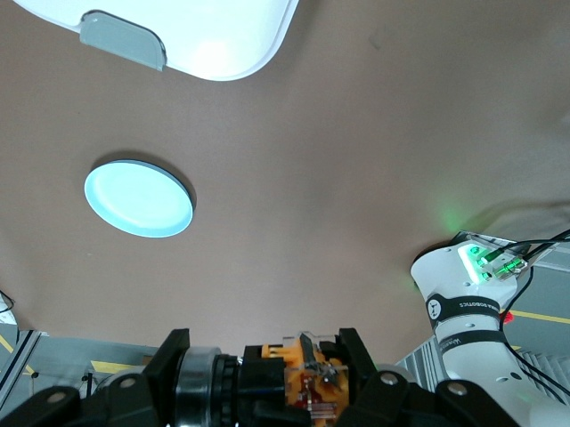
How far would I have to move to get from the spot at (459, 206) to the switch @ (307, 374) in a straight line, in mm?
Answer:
576mm
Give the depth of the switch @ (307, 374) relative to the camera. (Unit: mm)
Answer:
132mm
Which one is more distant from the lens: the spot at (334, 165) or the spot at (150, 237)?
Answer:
The spot at (150, 237)
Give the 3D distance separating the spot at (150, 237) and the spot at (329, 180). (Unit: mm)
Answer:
384mm
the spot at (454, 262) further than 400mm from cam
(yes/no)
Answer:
Yes
